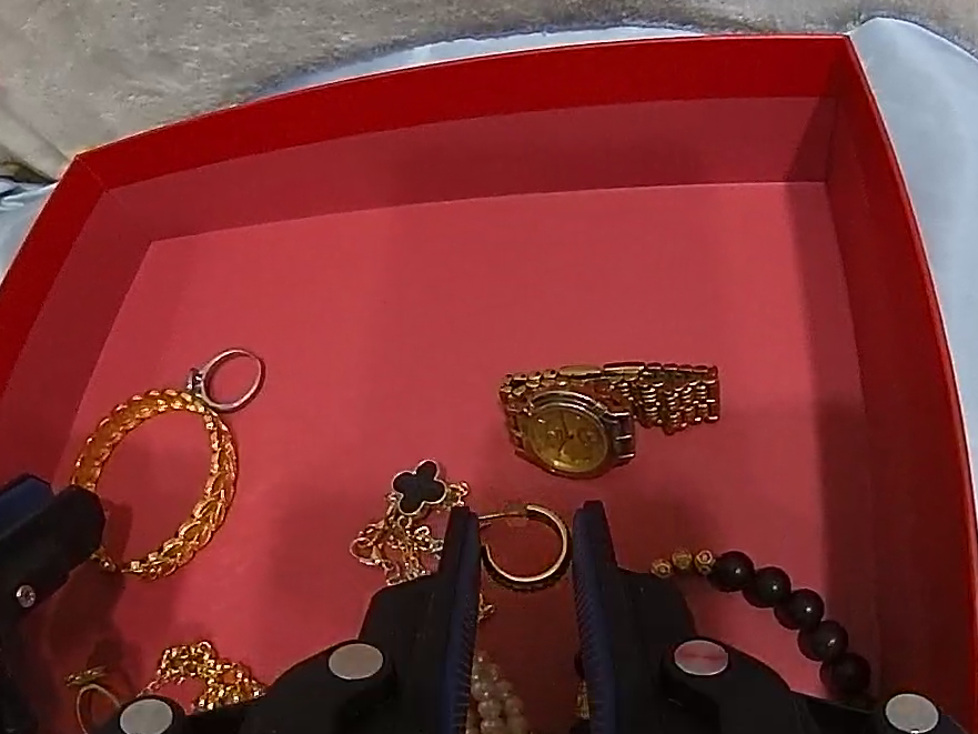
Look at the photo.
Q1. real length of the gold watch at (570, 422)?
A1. 5 centimetres

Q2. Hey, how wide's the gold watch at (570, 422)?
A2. 2 centimetres

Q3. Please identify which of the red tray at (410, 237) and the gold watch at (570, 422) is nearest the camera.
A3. The gold watch

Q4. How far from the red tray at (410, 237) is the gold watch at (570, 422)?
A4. 8 centimetres

